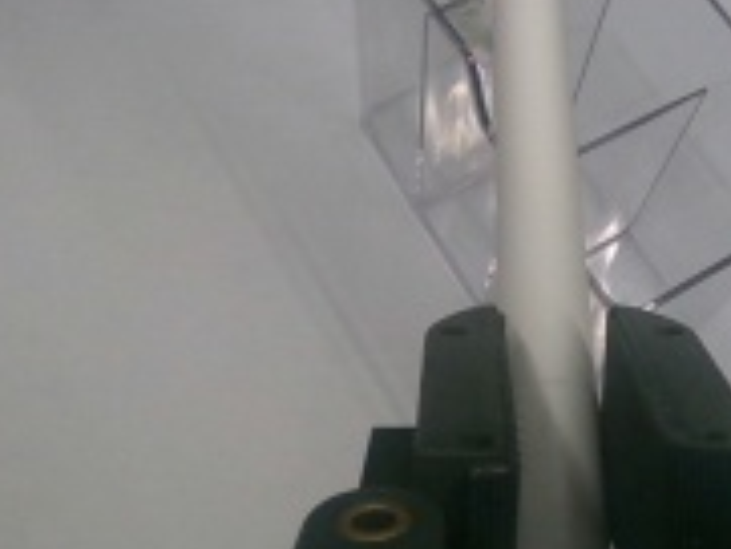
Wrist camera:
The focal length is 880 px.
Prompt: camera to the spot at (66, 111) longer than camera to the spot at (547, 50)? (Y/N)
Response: Y

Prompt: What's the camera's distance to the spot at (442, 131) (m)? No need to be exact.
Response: 0.23 meters

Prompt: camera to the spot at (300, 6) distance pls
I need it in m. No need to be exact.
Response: 0.33 meters

